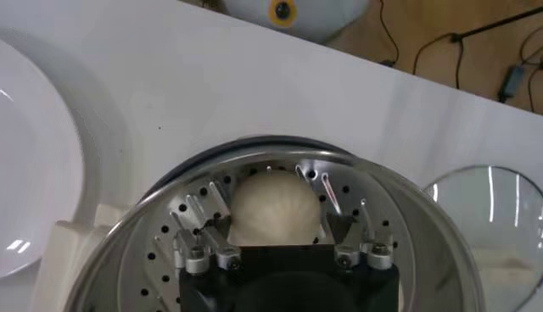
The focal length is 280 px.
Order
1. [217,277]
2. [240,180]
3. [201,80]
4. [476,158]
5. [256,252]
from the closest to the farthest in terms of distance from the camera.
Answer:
[217,277] < [256,252] < [240,180] < [201,80] < [476,158]

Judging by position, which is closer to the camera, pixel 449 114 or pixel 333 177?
pixel 333 177

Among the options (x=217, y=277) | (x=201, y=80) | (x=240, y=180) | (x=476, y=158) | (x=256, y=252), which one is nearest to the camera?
(x=217, y=277)

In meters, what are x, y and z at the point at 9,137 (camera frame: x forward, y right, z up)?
(0.340, -0.324, 0.028)

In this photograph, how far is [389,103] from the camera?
377 mm

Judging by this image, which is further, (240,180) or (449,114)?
(449,114)

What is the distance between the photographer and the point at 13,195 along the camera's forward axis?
1.156 feet

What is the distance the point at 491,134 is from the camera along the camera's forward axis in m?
0.399

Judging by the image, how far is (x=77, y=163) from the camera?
1.095ft

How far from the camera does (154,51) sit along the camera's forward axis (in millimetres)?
346

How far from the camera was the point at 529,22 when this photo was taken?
1.093 meters

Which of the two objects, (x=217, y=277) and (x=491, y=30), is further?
(x=491, y=30)

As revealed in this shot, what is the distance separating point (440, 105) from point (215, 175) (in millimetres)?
327

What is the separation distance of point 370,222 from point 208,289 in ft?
0.619

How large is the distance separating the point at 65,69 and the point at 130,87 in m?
0.077

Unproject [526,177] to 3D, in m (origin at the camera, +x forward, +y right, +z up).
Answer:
(0.421, 0.385, -0.026)

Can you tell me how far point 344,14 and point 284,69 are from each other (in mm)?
651

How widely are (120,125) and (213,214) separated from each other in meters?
0.199

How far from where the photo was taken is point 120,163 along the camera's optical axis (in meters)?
0.366

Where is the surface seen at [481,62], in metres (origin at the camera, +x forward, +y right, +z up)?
(1.098, 0.827, 0.391)

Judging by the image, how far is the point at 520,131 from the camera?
404 mm

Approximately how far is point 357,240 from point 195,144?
0.867 feet

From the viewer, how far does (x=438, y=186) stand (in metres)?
0.406
